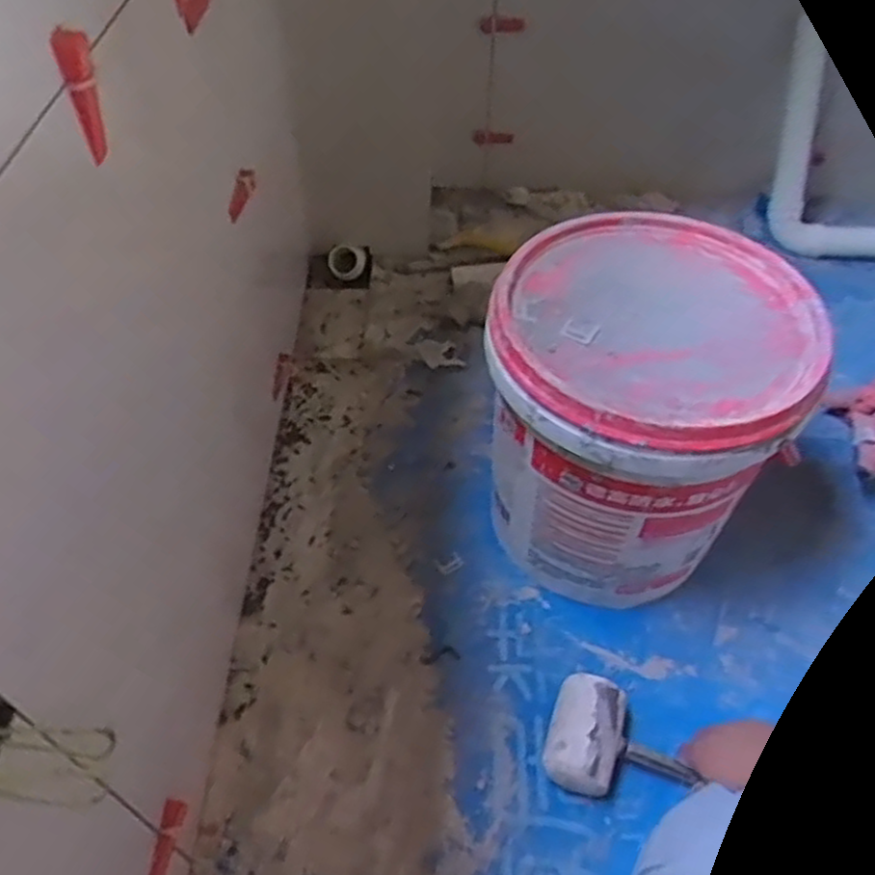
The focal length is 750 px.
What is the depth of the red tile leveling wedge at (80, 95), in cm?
46.6
